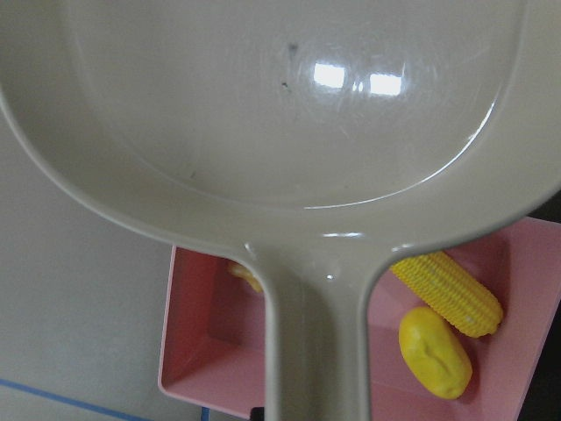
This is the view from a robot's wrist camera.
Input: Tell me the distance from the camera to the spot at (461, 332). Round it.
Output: 42 centimeters.
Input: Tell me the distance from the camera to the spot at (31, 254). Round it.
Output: 52 centimeters.
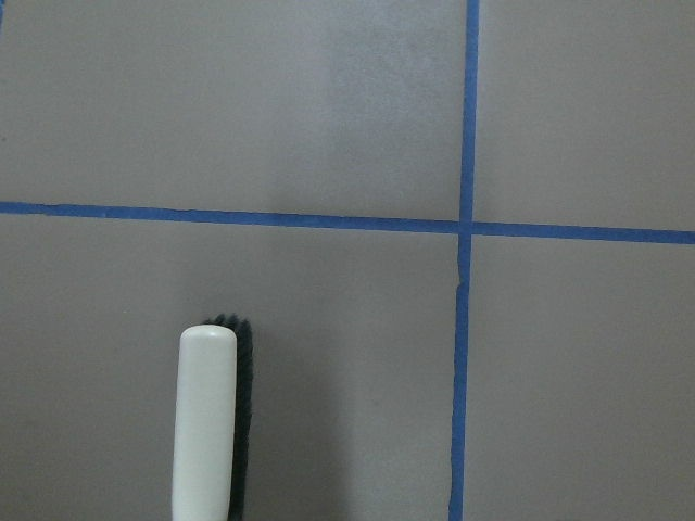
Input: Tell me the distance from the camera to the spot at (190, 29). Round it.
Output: 42 centimeters.
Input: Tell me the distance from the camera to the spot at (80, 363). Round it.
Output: 40 centimeters.
